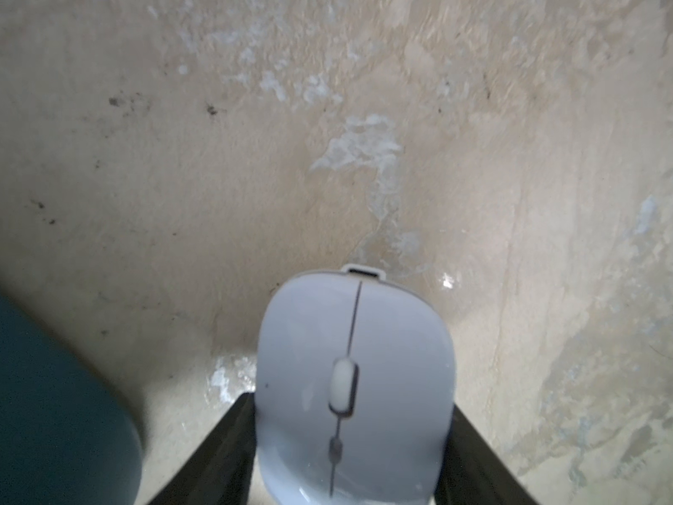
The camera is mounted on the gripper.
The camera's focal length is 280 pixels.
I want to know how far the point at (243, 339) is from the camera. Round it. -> ~10cm
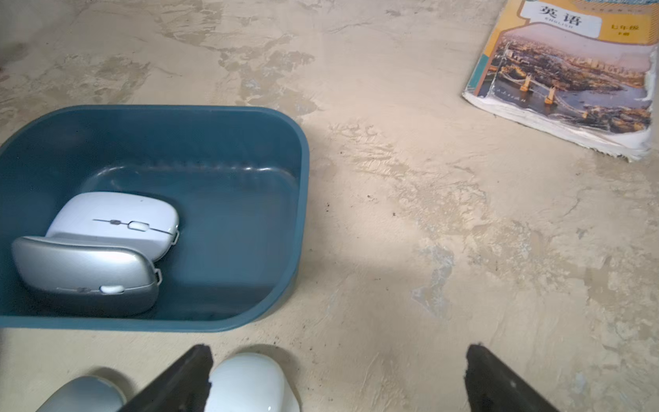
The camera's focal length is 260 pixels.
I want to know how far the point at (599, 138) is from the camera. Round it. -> ~27cm
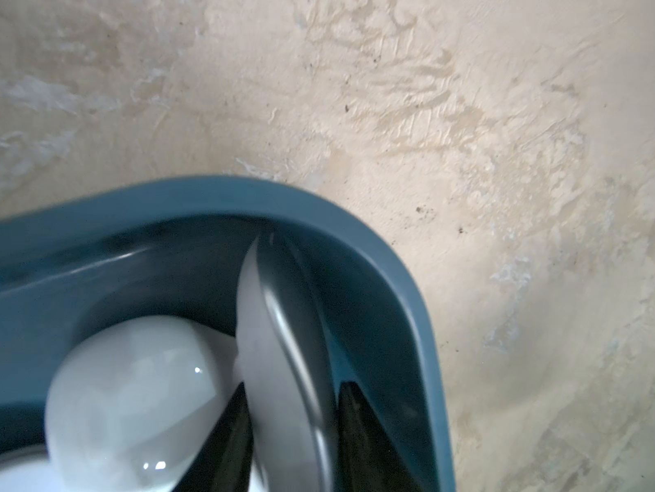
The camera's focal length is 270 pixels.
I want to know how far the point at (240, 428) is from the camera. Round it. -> ~7cm
